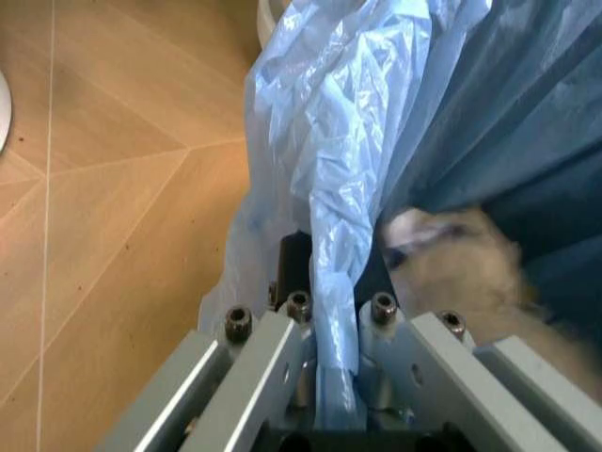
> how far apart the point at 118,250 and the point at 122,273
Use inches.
About 1.1 inches apart.
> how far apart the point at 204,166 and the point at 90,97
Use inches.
About 8.4 inches apart.
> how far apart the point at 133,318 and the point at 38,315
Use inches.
About 4.2 inches apart.
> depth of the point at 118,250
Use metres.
About 0.407 metres.
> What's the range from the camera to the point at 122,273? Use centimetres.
It's 39.6 centimetres away.
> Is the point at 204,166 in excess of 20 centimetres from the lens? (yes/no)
Yes
